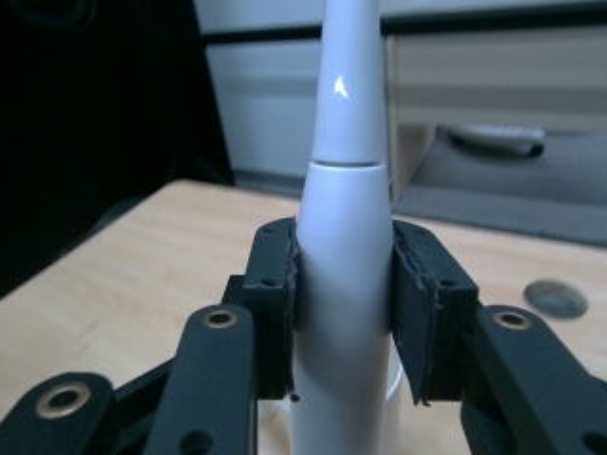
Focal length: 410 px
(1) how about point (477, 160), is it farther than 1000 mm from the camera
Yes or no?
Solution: Yes
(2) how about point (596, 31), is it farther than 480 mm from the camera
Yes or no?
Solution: Yes
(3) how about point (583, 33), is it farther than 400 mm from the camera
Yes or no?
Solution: Yes
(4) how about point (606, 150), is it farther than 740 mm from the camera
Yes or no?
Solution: Yes
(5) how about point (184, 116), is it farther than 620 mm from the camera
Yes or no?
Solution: Yes
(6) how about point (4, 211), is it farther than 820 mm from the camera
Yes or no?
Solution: Yes
